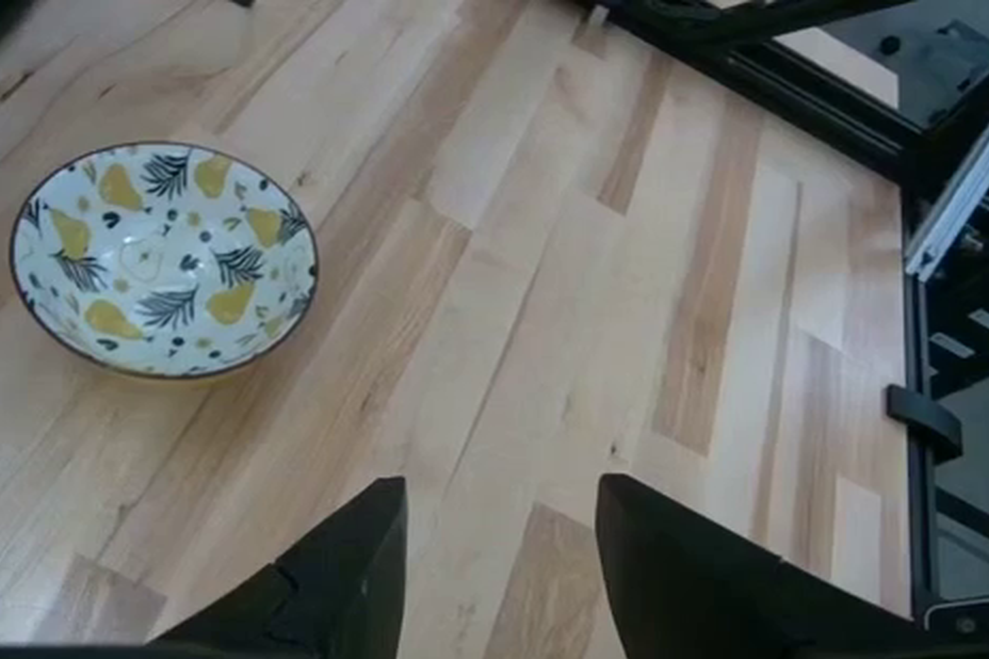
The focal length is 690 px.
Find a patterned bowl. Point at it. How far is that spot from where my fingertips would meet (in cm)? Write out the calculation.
Where the fingertips would meet: pixel (510, 511), depth ≈ 11.0 cm
Patterned bowl: pixel (165, 252), depth ≈ 33.4 cm
Forward = object depth - fingertip depth = 33.4 - 11.0 = 22.4 cm
Right of the fingertips ≈ -14.6 cm
Down from the fingertips ≈ -8.6 cm
Straight-line distance = √(forward² + right² + down²) = √(22.4² + (-14.6)² + (-8.6)²) = 28.1 cm
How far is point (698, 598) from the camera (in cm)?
7.3
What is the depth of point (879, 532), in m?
0.414
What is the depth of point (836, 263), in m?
0.530
